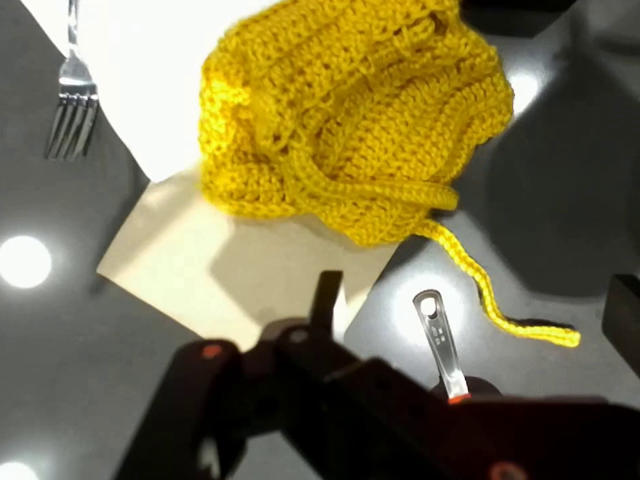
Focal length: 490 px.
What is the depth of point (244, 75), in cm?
27.9
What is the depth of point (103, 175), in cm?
33.6
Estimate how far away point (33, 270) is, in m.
0.339
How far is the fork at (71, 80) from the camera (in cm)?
35.4
